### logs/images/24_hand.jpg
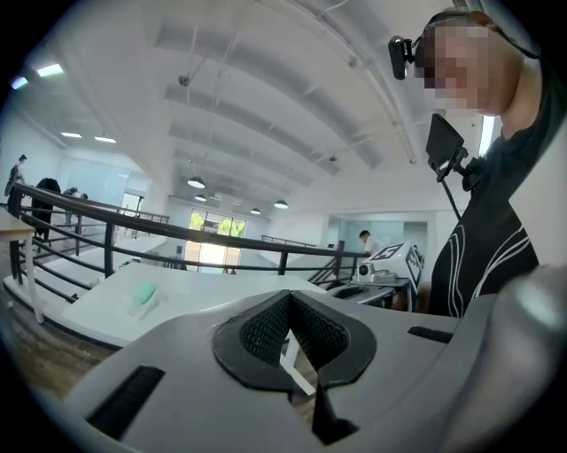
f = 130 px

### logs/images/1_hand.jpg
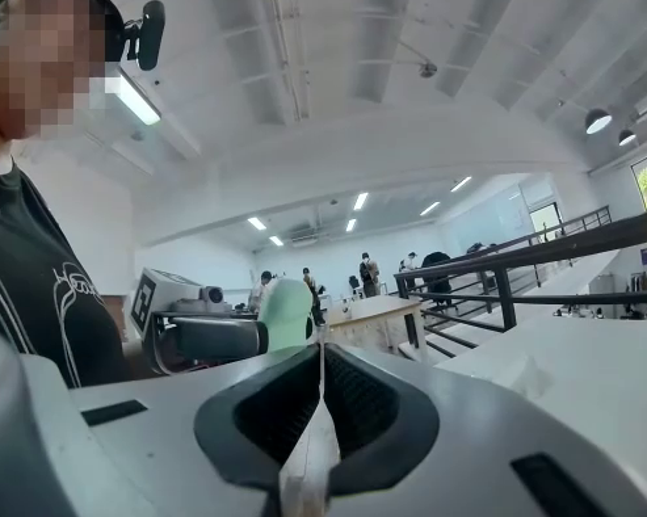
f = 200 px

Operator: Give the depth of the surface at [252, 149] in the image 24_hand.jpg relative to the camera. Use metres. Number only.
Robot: 4.21
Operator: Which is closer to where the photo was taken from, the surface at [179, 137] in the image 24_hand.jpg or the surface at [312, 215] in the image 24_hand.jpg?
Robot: surface at [179, 137] in the image 24_hand.jpg
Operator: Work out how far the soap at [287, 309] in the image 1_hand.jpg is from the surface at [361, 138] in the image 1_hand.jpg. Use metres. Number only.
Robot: 3.03
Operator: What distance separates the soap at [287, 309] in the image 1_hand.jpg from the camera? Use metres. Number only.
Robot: 0.13
